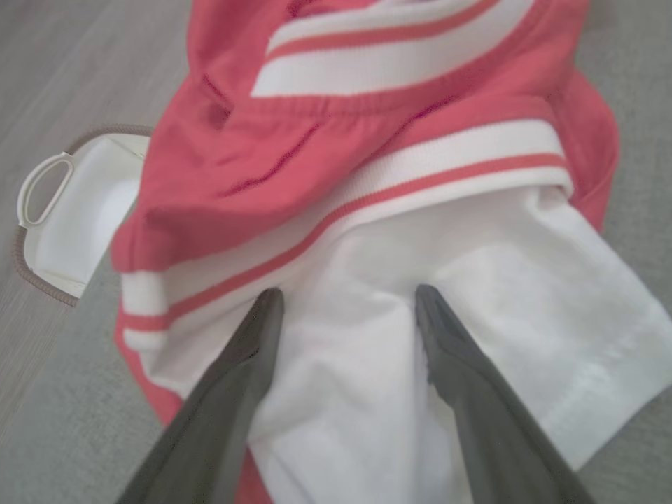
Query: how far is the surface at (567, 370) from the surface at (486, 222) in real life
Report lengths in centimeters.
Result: Roughly 4.2cm in a straight line.
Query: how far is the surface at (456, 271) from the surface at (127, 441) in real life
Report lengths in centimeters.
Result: Roughly 12.8cm in a straight line.
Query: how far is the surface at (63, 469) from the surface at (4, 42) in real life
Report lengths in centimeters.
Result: Roughly 138.3cm in a straight line.
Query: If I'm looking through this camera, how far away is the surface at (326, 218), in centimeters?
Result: 9.3cm.
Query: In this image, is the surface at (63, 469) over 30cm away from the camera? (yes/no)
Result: No.
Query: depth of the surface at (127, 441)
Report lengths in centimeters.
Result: 12.0cm or so.
